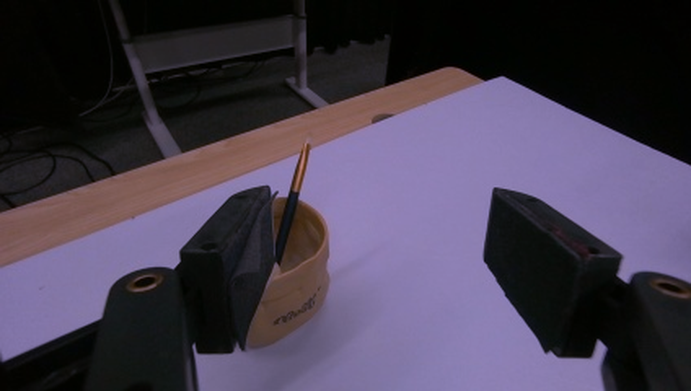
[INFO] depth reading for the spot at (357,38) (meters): 2.393
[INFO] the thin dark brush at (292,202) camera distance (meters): 0.250
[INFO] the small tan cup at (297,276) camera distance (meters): 0.218
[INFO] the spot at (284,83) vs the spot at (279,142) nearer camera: spot at (279,142)
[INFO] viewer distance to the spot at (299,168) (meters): 0.254
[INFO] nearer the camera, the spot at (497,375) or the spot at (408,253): spot at (497,375)
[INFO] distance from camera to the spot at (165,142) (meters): 1.423
